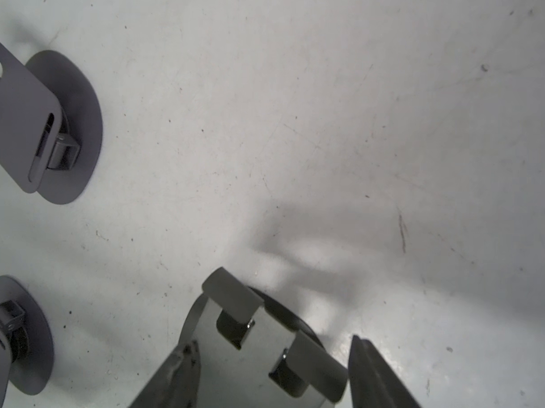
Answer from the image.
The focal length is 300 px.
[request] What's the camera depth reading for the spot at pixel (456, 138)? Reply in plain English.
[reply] About 10.7 cm.
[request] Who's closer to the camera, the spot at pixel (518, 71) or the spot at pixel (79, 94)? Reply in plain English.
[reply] That's the spot at pixel (518, 71).
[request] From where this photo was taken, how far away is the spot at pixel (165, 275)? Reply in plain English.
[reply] 16.5 cm from the camera.
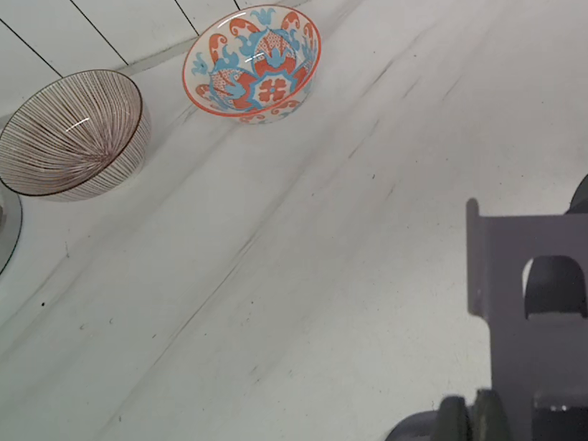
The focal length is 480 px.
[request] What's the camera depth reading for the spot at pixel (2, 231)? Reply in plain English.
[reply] About 51.2 cm.
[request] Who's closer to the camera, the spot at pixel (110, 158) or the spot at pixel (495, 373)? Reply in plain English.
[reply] That's the spot at pixel (495, 373).
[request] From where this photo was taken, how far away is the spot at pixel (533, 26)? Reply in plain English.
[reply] 42.1 cm from the camera.
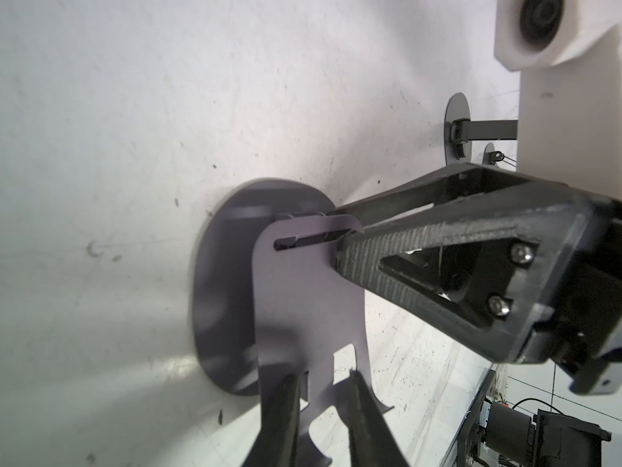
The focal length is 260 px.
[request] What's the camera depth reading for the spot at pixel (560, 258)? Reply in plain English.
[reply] About 8.3 cm.
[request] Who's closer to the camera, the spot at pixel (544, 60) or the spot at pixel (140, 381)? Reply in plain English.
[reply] That's the spot at pixel (140, 381).
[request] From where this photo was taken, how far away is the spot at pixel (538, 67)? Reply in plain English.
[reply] 10.0 cm from the camera.
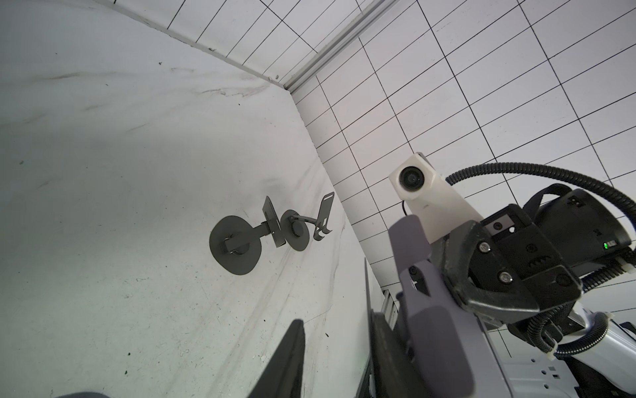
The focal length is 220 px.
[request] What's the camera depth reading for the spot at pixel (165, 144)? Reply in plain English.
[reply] About 30.8 cm.
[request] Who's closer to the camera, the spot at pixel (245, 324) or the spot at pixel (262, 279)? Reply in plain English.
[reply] That's the spot at pixel (245, 324).
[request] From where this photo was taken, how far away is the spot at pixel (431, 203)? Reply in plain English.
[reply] 20.3 cm from the camera.
